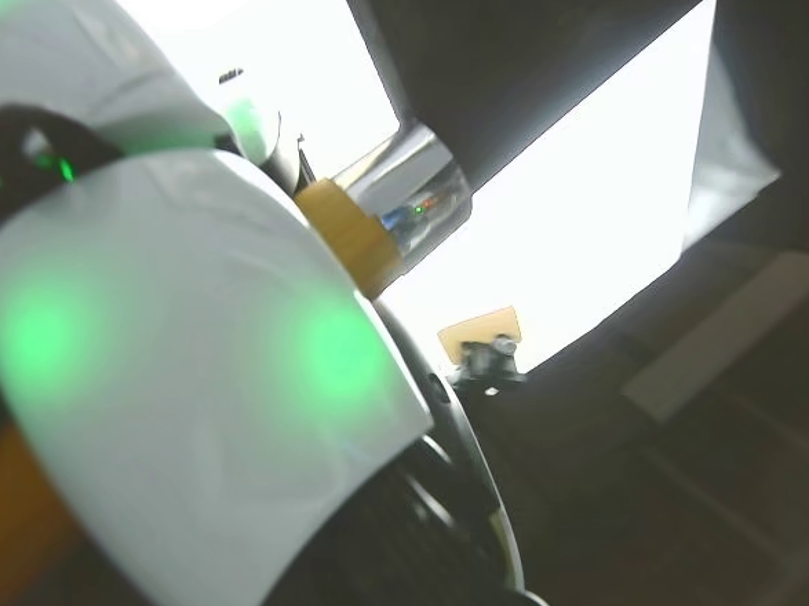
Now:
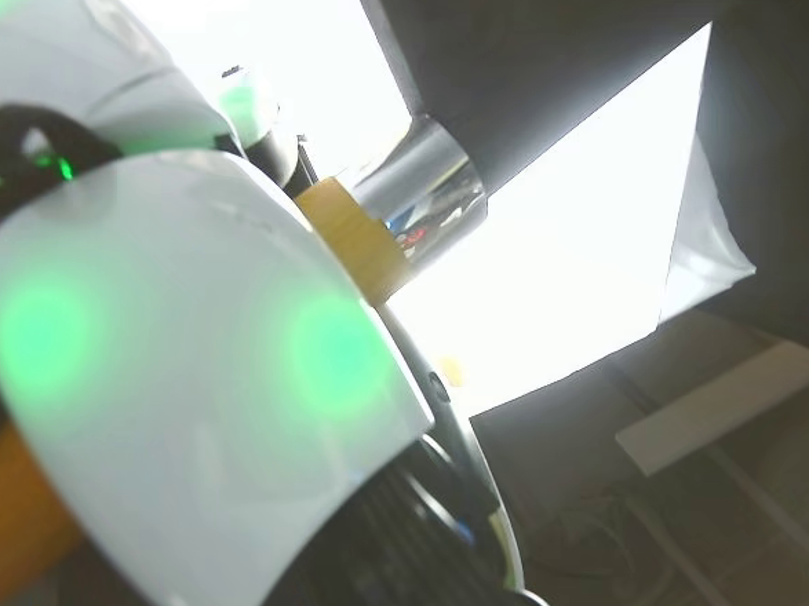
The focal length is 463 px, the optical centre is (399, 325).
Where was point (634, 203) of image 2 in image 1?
[656, 115]
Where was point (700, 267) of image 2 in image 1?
[723, 183]
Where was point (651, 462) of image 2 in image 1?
[662, 407]
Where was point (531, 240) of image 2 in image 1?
[554, 172]
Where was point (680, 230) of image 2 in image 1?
[700, 144]
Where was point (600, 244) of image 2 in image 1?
[623, 169]
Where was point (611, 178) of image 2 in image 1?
[632, 87]
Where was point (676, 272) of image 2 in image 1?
[697, 195]
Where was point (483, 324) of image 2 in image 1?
[509, 280]
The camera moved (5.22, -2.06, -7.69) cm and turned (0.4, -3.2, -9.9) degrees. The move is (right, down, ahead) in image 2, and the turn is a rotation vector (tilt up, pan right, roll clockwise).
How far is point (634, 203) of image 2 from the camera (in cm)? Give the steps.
Same point in image 1: (656, 115)
Lens distortion: too large to triangulate
Depth by eye ≈ 52.5 cm
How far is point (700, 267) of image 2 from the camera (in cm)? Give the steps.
Same point in image 1: (723, 183)
Lens distortion: too large to triangulate
Depth by eye ≈ 62.3 cm
